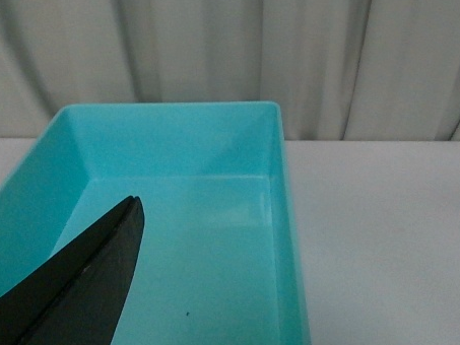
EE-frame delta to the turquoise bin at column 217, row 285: left 50 millimetres, then down 250 millimetres, then forward 164 millimetres
